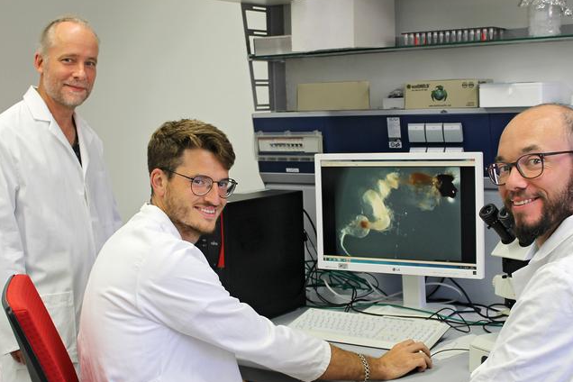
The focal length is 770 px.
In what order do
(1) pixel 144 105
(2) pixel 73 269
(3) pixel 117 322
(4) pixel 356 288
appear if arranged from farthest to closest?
(1) pixel 144 105 → (4) pixel 356 288 → (2) pixel 73 269 → (3) pixel 117 322

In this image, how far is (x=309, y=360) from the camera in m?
1.73

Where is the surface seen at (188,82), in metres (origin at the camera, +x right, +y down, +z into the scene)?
(-0.41, -0.45, 3.24)

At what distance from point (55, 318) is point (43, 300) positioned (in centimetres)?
6

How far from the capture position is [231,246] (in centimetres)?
218

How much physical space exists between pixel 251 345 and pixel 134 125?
2.01 m

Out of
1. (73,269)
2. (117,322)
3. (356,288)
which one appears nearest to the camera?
(117,322)

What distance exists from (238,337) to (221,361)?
0.07 metres

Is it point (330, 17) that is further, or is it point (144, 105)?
point (144, 105)

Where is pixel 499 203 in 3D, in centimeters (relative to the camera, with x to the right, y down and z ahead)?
(65, 4, 234)

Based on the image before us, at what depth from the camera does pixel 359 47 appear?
2.37m

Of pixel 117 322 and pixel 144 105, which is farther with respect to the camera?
pixel 144 105

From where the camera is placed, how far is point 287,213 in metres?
2.43

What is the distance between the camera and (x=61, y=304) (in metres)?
2.09

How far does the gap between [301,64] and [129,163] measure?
3.56 feet

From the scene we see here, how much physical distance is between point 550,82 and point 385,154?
1.74 ft

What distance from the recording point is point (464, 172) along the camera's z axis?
2.17 meters

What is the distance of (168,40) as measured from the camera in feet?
10.8

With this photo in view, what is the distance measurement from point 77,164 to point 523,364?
1.44m

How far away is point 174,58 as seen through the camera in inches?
129

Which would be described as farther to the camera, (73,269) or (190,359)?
(73,269)

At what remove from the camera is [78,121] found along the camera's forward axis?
7.65 feet

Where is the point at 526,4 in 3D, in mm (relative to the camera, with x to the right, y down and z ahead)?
(704, -548, 2252)
